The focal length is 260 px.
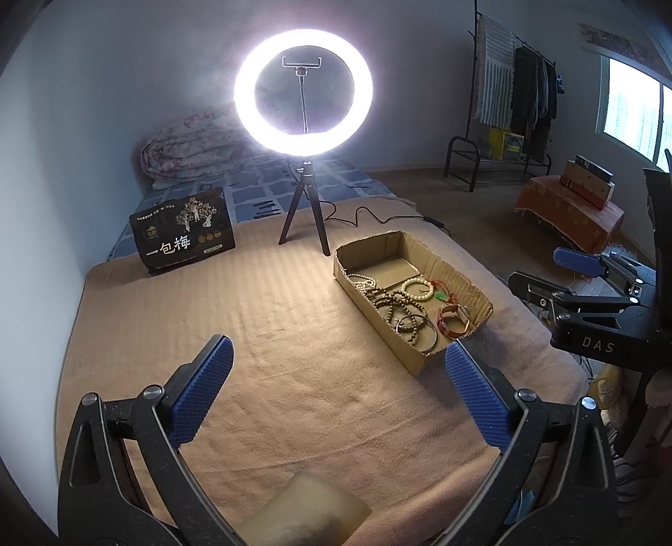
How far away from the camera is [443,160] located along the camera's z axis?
209.6 centimetres

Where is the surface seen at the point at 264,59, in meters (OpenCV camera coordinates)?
(-0.126, -0.360, 0.332)

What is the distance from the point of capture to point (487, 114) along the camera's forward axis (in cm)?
149.2

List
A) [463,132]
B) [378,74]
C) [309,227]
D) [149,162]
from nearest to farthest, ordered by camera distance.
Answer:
[309,227]
[149,162]
[378,74]
[463,132]

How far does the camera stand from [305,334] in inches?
15.63

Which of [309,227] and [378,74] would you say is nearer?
[309,227]

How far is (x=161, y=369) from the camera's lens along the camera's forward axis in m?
0.321

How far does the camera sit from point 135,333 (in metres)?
0.366

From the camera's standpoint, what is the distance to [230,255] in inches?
22.08

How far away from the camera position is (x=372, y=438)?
0.878 ft

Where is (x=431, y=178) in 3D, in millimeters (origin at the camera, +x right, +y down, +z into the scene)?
(751, -688, 1883)

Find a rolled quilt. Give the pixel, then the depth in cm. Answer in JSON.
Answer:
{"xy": [189, 151], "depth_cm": 95.3}

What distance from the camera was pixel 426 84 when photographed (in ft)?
5.260

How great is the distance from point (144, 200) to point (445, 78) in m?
2.288

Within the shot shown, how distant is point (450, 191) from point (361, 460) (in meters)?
1.834

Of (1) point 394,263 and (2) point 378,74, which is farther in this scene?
(2) point 378,74

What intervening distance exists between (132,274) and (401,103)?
1993 millimetres

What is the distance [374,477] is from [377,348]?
19.5cm
